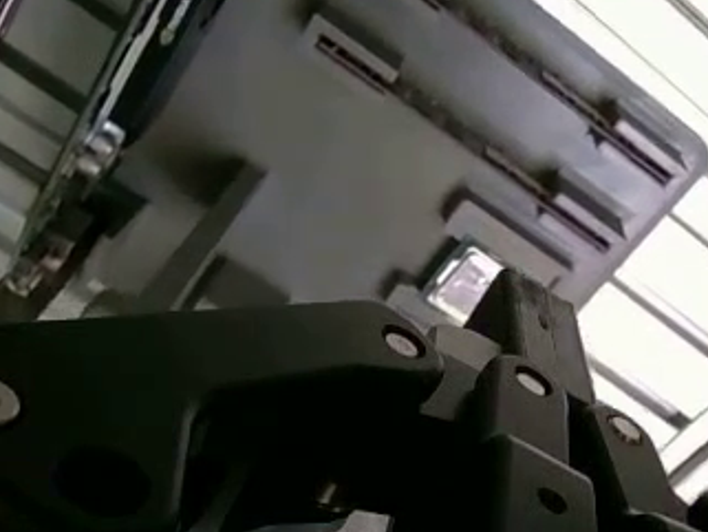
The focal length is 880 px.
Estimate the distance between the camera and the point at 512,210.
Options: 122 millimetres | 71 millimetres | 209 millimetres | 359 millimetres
359 millimetres
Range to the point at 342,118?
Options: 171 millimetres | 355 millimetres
355 millimetres
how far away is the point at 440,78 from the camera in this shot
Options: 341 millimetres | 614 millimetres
341 millimetres
